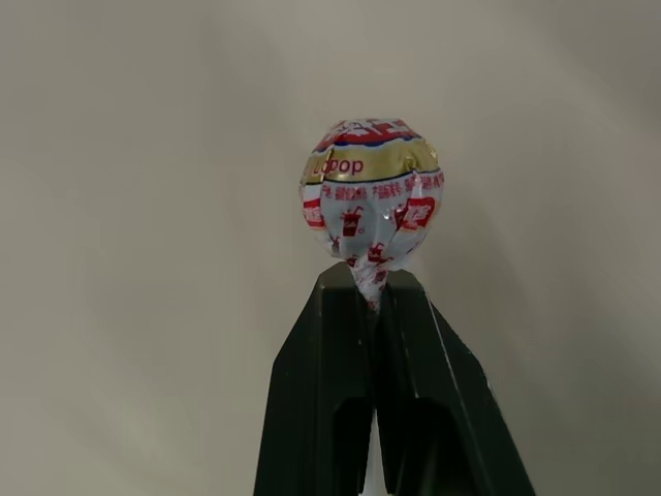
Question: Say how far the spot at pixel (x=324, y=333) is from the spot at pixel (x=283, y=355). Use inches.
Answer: 0.3 inches.

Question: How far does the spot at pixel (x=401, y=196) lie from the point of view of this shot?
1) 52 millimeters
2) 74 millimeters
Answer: 2

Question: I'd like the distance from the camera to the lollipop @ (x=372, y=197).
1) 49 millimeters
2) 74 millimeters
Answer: 2

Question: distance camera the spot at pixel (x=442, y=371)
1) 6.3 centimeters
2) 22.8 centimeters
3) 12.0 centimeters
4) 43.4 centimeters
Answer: 1

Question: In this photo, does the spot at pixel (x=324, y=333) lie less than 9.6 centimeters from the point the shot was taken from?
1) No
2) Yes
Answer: 2

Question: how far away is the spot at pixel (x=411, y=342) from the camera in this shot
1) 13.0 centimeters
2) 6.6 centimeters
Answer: 2

